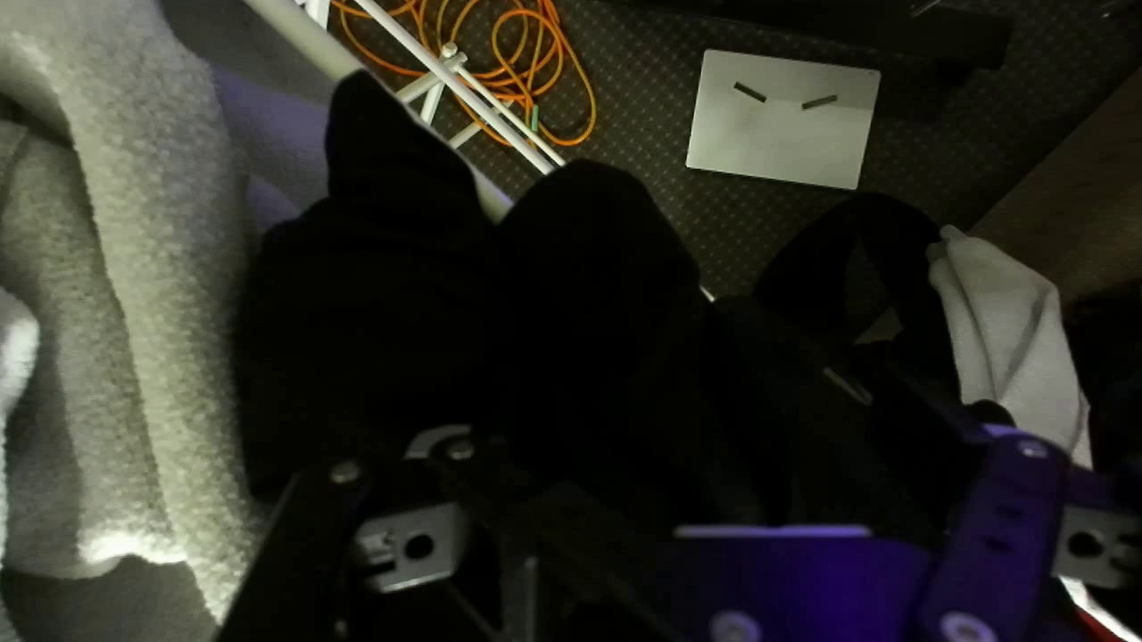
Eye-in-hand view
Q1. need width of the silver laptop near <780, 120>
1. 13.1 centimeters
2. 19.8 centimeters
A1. 2

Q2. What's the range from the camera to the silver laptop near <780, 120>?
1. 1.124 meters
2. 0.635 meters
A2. 1

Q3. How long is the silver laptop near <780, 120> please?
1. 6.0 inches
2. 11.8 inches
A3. 2

